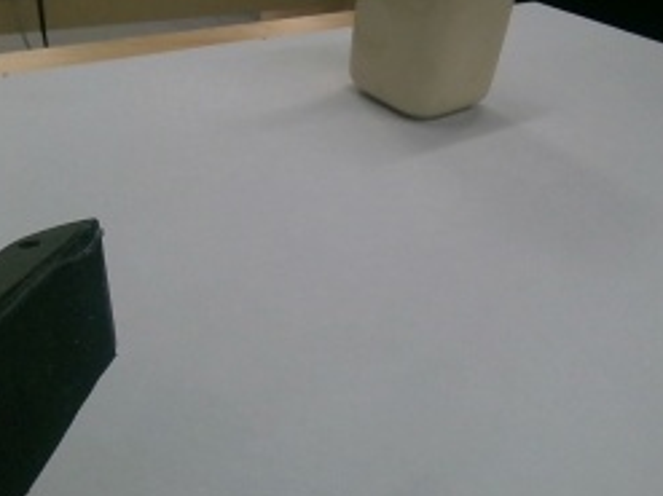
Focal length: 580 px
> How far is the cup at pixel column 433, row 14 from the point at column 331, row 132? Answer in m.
Around 0.091 m, point to point.
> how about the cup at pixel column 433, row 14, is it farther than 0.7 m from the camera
No
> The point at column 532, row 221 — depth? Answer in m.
It's 0.298 m away.
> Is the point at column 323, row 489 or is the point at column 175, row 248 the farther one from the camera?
The point at column 175, row 248, I'd say.
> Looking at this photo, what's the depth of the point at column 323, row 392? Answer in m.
Depth: 0.198 m.
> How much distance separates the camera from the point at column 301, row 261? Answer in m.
Roughly 0.253 m from the viewpoint.
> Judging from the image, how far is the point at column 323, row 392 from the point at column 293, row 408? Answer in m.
Close to 0.012 m.
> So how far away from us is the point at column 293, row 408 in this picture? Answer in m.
It's 0.193 m away.
